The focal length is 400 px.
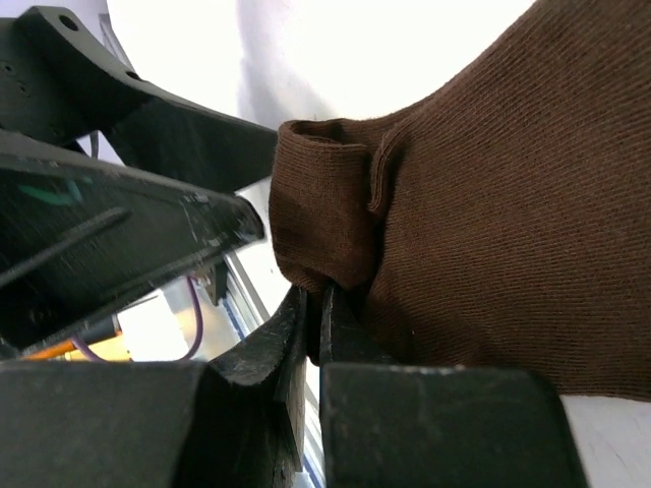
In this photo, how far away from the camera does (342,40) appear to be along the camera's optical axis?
0.128 metres

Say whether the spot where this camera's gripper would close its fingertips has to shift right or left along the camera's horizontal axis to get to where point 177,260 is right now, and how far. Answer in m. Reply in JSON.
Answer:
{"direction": "left", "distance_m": 0.040}

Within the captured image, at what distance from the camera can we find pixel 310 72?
149 millimetres

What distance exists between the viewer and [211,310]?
17.19 inches

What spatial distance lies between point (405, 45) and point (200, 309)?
0.430m

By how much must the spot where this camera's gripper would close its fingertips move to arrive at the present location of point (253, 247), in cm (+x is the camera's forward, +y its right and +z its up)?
(11.8, -4.8, 1.5)

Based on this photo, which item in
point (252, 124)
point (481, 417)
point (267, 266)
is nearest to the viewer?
point (481, 417)

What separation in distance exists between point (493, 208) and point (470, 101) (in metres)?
0.025

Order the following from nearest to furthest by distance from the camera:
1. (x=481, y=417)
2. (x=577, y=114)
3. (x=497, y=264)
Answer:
(x=481, y=417) → (x=577, y=114) → (x=497, y=264)

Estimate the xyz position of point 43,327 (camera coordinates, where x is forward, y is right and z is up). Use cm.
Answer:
(12.2, -9.0, -2.7)

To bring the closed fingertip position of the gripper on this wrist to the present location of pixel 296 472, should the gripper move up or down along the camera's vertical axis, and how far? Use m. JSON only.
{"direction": "down", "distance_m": 0.026}

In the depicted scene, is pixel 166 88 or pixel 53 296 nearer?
pixel 53 296

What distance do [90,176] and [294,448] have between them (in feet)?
0.283

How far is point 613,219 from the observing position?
7.3cm

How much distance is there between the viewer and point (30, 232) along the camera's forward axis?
11.3cm

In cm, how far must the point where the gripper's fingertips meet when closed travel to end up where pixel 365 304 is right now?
2.3

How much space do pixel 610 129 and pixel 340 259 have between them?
7.7cm

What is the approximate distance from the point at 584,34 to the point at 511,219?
0.124 ft

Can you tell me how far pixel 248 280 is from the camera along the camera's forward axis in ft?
0.994

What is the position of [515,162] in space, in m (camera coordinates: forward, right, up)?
(0.086, 0.039, 0.017)

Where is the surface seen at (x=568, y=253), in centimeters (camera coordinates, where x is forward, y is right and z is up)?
(8.2, 4.8, -0.2)

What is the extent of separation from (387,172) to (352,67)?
0.040 metres

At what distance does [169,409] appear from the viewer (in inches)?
1.24

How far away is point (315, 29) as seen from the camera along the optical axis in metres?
0.139

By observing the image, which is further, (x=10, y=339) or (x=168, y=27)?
(x=168, y=27)

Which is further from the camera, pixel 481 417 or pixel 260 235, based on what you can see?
pixel 260 235

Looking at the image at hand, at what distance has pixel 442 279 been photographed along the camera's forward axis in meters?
0.109
